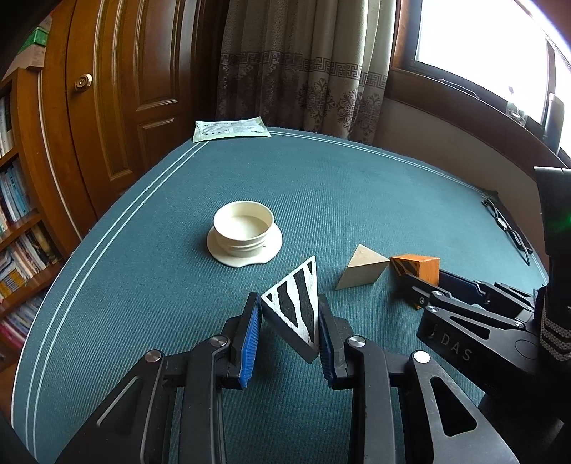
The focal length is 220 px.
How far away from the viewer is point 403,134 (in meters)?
0.551

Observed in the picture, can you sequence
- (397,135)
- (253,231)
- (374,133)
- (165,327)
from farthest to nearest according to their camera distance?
(374,133)
(397,135)
(253,231)
(165,327)

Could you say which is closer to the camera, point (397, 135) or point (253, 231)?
point (253, 231)

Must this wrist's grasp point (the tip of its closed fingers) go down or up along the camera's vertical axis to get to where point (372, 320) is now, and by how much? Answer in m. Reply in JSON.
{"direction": "down", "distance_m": 0.023}

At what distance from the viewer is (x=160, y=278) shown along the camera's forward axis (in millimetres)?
149

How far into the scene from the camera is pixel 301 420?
0.306ft

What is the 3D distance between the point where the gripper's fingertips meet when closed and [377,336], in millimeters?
72

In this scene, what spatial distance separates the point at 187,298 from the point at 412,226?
24.7 cm

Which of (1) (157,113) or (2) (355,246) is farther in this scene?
(1) (157,113)

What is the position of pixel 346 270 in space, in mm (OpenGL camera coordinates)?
(41, -19, -143)

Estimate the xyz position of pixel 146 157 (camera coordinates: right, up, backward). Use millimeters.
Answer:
(-585, 356, -740)

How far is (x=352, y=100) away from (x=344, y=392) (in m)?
0.645

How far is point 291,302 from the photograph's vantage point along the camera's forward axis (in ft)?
0.342

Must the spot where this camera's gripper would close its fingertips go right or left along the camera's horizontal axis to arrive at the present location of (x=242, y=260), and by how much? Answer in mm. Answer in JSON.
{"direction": "left", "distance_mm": 33}

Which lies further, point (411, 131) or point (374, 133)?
point (374, 133)

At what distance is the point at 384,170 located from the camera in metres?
0.333

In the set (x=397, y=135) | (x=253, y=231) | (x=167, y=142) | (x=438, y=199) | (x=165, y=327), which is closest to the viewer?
(x=165, y=327)

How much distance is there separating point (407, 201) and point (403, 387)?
0.885ft

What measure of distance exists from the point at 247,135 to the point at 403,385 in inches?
16.06

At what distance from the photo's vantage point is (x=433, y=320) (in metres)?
0.086

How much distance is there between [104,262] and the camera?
0.147 meters

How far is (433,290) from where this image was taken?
0.411 feet

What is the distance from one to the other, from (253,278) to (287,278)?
0.055 meters

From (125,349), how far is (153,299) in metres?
0.044

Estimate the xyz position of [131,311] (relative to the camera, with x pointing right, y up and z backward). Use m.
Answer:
(-0.112, -0.050, -0.124)

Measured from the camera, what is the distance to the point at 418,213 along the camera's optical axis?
25.2cm

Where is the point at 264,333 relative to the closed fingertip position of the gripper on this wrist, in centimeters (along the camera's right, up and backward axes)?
(-1.3, -2.3, -0.1)
